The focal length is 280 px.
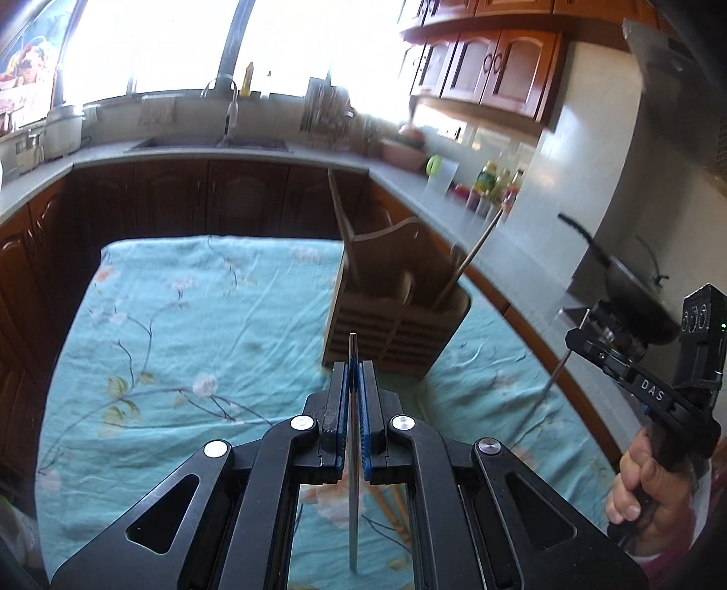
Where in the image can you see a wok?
(636, 291)

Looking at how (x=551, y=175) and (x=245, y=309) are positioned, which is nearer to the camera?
(x=245, y=309)

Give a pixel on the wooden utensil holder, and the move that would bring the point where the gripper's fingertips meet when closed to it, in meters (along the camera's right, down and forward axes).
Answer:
(395, 322), offset (0.050, -0.008, 0.166)

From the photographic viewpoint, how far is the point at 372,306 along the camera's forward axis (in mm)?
282

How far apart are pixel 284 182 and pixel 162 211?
562 mm

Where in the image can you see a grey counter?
(453, 204)

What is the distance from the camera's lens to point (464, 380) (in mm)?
370

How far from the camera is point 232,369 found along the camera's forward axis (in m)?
0.295

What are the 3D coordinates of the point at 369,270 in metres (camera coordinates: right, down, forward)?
(0.022, -0.030, 0.313)

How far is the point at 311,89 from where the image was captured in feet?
3.872

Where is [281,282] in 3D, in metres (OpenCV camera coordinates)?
(-0.111, -0.025, 0.445)

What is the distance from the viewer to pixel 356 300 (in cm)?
27.8

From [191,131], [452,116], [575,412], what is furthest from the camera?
[452,116]

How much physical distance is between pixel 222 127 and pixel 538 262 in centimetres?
163.5

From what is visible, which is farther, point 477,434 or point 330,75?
point 330,75

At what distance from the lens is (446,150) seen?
4.702 feet

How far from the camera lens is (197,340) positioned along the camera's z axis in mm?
310

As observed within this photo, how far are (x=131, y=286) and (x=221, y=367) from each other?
22.0cm

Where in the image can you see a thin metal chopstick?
(353, 459)

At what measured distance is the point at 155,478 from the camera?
168 millimetres

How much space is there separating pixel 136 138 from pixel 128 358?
61.49 inches

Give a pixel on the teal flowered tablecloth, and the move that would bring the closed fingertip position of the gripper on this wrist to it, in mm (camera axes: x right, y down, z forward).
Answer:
(191, 318), offset (-212, -7, 203)
